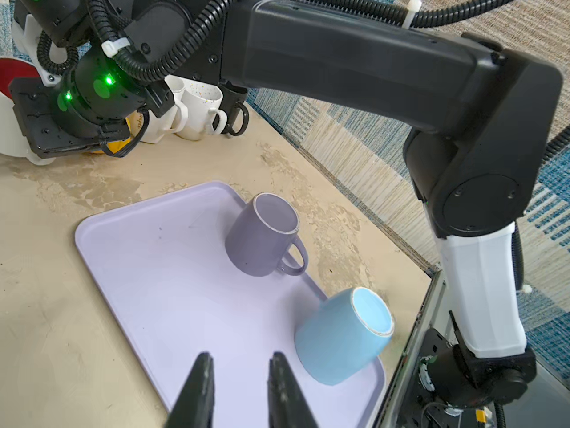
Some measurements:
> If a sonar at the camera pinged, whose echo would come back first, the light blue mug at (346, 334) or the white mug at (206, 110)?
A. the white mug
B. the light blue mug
B.
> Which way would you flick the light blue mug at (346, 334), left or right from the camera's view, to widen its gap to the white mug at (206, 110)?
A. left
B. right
B.
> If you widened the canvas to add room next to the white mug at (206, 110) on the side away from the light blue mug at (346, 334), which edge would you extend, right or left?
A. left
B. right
A.
